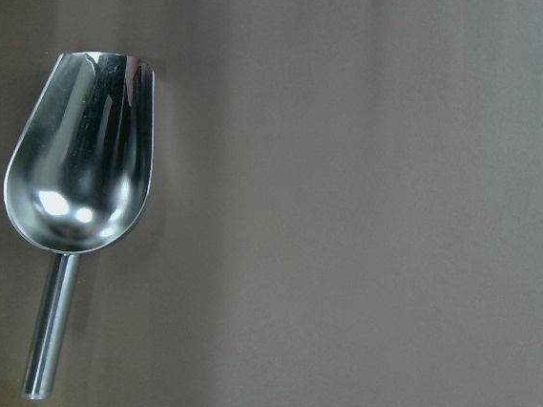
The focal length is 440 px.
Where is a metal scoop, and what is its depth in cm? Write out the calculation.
Position in the image: (77, 179)
Endpoints: (4, 195), (112, 241)
Size in pixels = sqrt((112 - 4)^2 + (241 - 195)^2) = 117 px
True size: about 7.6 cm
Distance from the camera = focal length * true size / size in pixels = 440 * 7.6 / 117 = 28.6 cm
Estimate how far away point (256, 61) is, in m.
0.33
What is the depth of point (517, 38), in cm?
32.2
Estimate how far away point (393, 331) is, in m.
0.33
